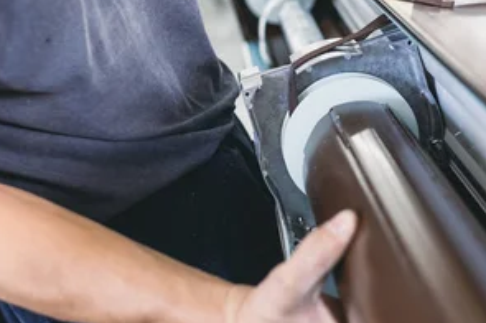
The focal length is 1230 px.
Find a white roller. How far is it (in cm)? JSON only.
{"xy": [328, 102], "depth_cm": 129.8}
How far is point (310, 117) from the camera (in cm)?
130.2
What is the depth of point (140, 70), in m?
1.417
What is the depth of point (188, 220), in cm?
148.9
